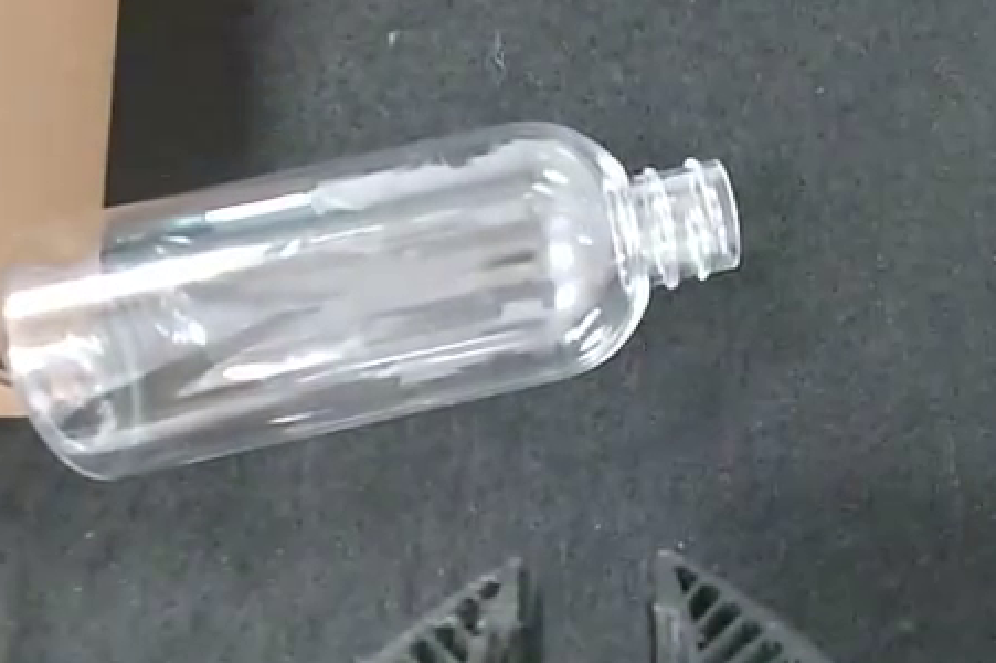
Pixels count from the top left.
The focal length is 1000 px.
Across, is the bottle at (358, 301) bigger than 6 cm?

Nope.

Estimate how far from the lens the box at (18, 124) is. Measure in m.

Roughly 0.164 m.

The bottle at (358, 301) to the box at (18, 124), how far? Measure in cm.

Roughly 6.7 cm.

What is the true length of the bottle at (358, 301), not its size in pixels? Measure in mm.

Roughly 111 mm.

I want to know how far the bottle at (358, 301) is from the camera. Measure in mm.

Roughly 152 mm.

